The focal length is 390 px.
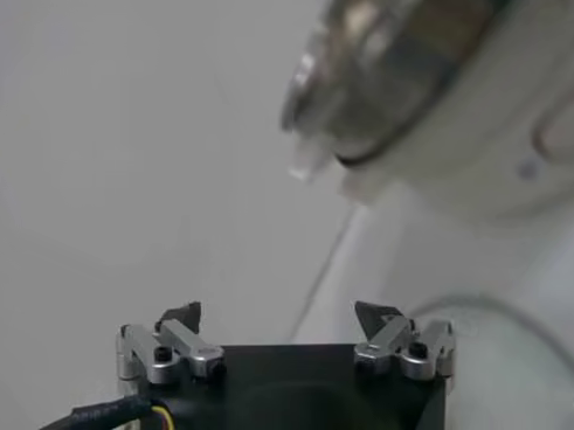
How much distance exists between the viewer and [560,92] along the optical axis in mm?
259

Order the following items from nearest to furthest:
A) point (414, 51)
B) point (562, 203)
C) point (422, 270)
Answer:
point (414, 51), point (562, 203), point (422, 270)

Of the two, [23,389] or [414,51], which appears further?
[23,389]

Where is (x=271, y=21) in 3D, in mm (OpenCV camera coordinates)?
(-27, -324, 645)

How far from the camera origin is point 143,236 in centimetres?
63.6

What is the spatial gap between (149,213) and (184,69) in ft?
0.805

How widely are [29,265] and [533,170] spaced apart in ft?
2.257

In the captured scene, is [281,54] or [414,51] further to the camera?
[281,54]

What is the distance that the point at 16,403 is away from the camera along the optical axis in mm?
616

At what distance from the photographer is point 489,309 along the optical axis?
0.352 metres

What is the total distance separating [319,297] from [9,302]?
52.3 cm

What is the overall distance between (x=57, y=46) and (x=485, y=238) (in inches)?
25.77

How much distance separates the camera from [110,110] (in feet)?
1.979

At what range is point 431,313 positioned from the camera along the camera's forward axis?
1.358ft

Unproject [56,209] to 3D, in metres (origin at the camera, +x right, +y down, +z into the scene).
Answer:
(-0.378, -0.009, 0.600)

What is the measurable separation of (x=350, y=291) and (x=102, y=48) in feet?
1.794

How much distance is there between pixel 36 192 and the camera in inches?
23.25

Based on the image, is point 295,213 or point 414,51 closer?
point 414,51

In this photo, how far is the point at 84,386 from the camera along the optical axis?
25.13 inches

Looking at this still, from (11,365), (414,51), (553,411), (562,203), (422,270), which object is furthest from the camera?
(11,365)

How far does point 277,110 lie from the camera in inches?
26.18

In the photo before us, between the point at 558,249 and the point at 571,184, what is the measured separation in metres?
0.057

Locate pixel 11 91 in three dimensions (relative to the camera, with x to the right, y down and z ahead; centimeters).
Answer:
(-43.4, -19.4, 56.9)
